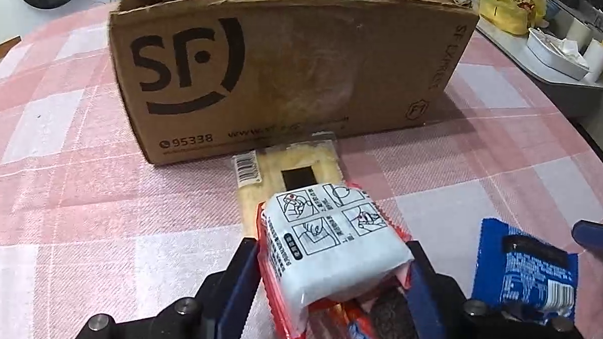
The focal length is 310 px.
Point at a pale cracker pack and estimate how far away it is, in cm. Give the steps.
Location: (289, 177)
Endpoints: (237, 198), (342, 173)
Span in the image = √((342 − 237)² + (198 − 173)²) = 108 px
Actual span ≈ 7.5 cm
Distance from the camera = focal length × actual span ÷ span in the image = 310 × 7.5 ÷ 108 = 21.5 cm
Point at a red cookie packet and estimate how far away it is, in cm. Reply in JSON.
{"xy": [380, 334], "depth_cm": 14.0}
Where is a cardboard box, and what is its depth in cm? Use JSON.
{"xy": [284, 71], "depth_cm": 19.3}
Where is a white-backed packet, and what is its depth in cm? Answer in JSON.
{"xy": [332, 248], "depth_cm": 13.0}
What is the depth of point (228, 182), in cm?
22.7
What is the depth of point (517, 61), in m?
0.79
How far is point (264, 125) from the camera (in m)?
0.23
